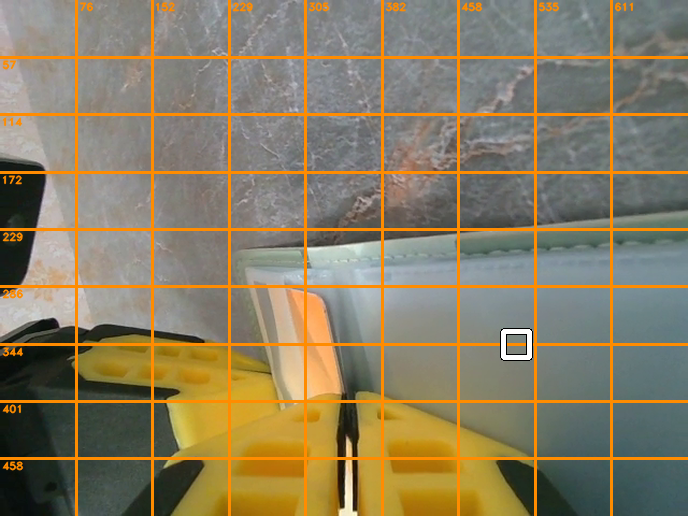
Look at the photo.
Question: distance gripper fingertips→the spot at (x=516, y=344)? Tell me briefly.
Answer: Close to 4.2 centimeters.

